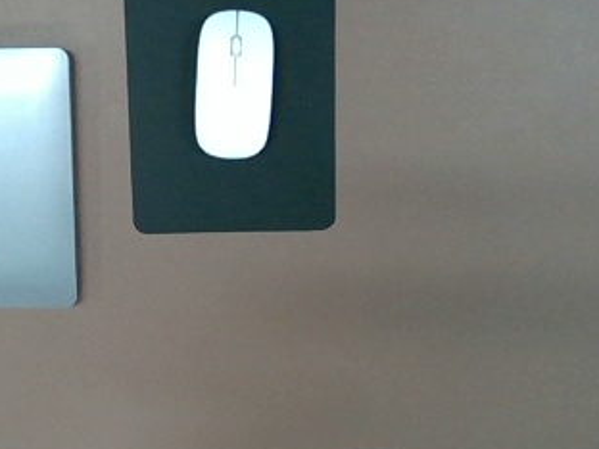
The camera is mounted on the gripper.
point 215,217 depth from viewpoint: 61 cm
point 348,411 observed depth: 65 cm
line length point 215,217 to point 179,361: 13 cm
